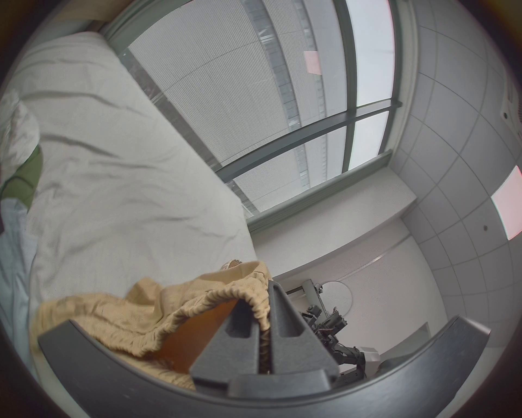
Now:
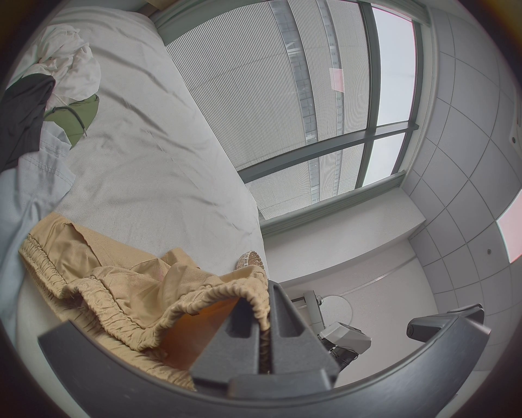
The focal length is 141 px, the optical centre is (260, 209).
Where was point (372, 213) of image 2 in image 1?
[362, 195]
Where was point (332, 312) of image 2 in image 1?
[332, 297]
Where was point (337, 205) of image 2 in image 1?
[326, 192]
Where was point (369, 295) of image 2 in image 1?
[367, 277]
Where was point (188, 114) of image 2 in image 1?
[147, 125]
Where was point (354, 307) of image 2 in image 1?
[354, 290]
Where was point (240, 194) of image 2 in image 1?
[220, 197]
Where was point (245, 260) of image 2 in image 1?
[224, 272]
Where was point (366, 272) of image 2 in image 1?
[362, 254]
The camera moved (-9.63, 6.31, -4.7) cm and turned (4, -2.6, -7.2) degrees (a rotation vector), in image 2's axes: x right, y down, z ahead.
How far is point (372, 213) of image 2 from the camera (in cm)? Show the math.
Match in image 1: (362, 195)
Lens distortion: too large to triangulate
Estimated depth ~ 190.4 cm
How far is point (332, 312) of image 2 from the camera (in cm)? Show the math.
Match in image 1: (332, 297)
Lens distortion: too large to triangulate
Estimated depth ~ 190.1 cm
